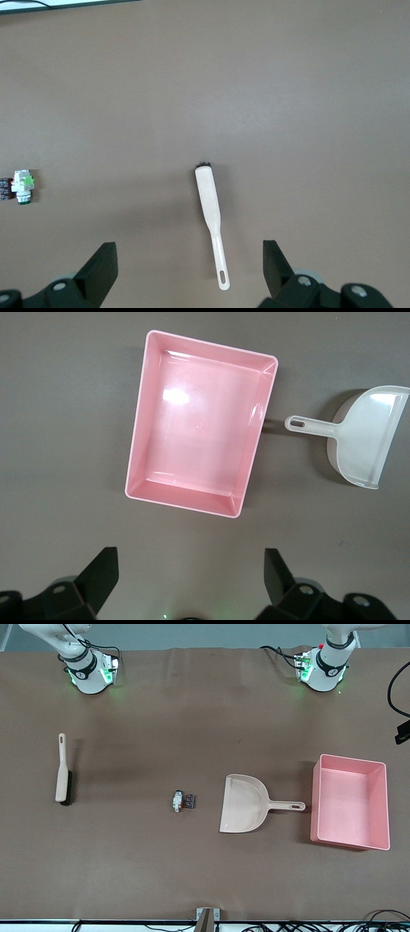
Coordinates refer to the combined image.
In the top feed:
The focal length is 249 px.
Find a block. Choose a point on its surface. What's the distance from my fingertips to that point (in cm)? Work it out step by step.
Where the fingertips would meet: at (190, 245), depth ~ 16.4 cm
Block: at (4, 190), depth ~ 59.6 cm
Ahead = object depth - fingertip depth = 59.6 - 16.4 = 43.2 cm
Right of the fingertips ~ -48.0 cm
Down from the fingertips ~ 2.6 cm
Total distance = sqrt(ahead**2 + right**2 + down**2) = sqrt(43.2**2 + (-48.0)**2 + 2.6**2) = 64.6 cm
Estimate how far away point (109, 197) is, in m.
0.615
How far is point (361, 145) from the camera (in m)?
0.596
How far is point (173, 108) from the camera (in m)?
0.596
